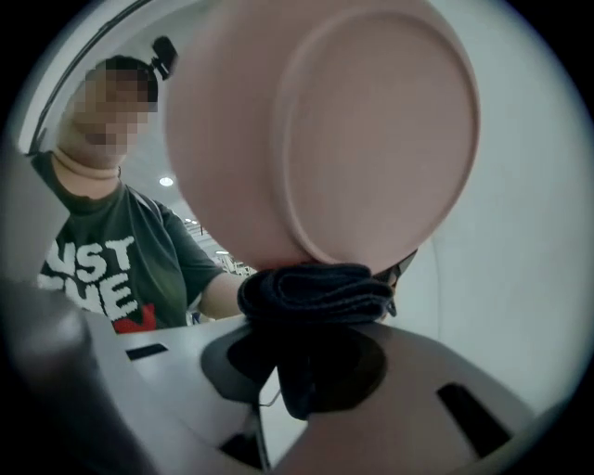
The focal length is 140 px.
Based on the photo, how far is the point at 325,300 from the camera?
3.11 inches

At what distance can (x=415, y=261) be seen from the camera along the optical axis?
1.381ft

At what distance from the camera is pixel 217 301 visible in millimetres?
252

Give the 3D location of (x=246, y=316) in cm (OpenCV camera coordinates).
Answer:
(-3.4, 5.0, 7.8)

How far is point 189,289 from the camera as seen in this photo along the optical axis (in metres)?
0.246

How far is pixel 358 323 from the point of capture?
0.241 feet

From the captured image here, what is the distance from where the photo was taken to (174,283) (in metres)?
0.192

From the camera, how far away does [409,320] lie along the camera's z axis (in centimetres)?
45.2

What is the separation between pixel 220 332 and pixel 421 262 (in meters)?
0.573

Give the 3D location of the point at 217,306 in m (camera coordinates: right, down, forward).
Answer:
(-0.173, 0.145, 0.251)

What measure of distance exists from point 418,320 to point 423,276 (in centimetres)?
20.4

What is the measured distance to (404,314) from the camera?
48.6 cm

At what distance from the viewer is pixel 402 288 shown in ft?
1.645

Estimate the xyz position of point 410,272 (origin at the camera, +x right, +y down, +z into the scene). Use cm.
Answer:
(42.9, 13.4, 44.8)

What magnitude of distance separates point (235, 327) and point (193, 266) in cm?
28.0

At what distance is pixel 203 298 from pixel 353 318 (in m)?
0.316
